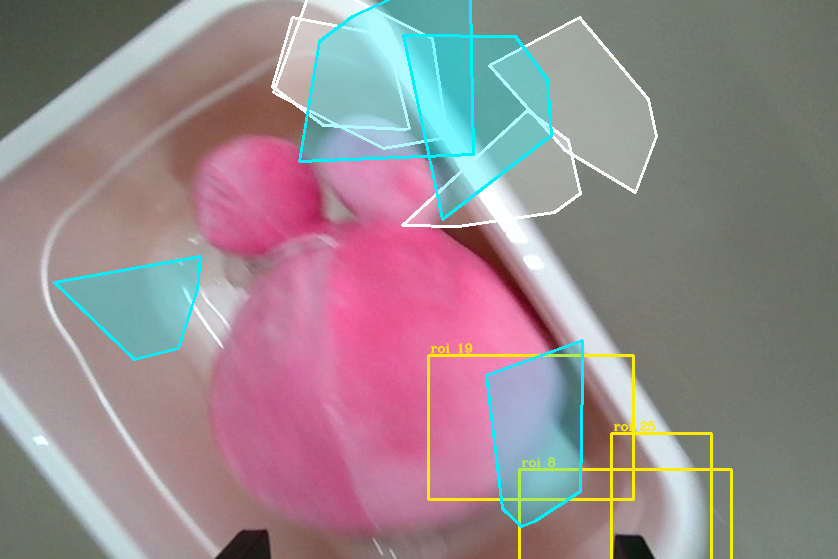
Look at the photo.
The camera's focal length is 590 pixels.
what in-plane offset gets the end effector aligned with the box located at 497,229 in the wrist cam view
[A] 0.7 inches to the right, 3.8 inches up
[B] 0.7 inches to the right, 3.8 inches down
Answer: A
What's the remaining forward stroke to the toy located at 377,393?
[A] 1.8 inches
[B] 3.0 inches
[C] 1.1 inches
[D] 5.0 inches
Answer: B
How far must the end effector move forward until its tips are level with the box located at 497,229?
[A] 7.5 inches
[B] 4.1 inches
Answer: B
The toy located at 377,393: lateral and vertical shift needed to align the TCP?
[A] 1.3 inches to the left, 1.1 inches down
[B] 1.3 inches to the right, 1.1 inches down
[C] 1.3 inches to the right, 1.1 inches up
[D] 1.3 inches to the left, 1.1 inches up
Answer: D
